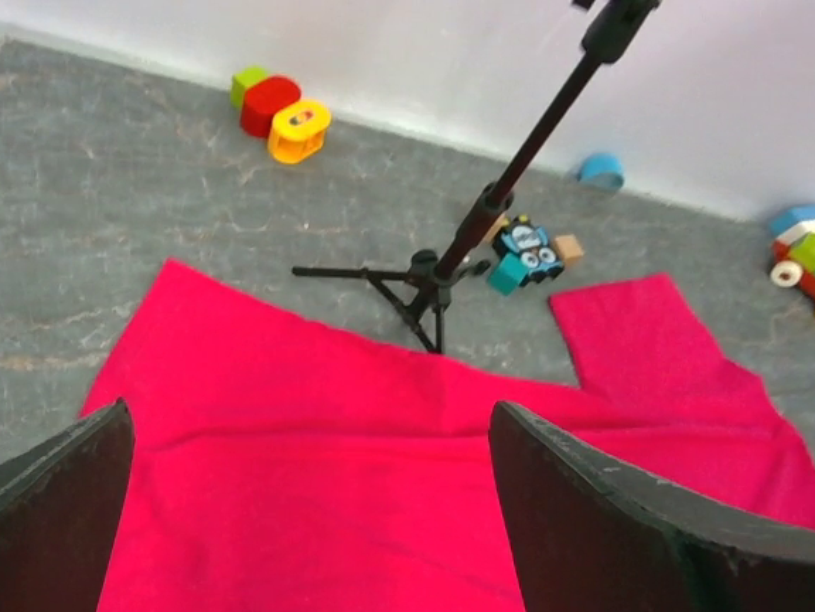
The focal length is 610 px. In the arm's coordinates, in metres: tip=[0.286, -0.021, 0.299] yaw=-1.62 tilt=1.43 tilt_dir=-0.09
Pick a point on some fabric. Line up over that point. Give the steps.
Fabric: pixel (311, 563)
Going straight down, the gripper lands at: (205, 597)
Offset right in the image ≈ 0.070 m
Offset up in the image ≈ 0.023 m
Image right, in the arm's axes = (cos(yaw), sin(yaw)) = (cos(-1.62), sin(-1.62)) = (-0.049, -0.999)
Image up, in the arm's axes = (-sin(yaw), cos(yaw)) = (0.999, -0.049)
Move = offset right × image right + offset up × image up = 0.070 × (-0.049, -0.999) + 0.023 × (0.999, -0.049) = (0.020, -0.071) m
New position = tip + move = (0.286, -0.021) + (0.020, -0.071) = (0.306, -0.092) m
Distance to move = √(0.020² + (-0.071)²) = 0.074 m
Lined up before moving (within 0.02 m)? 0.074 ≥ 0.02, so no
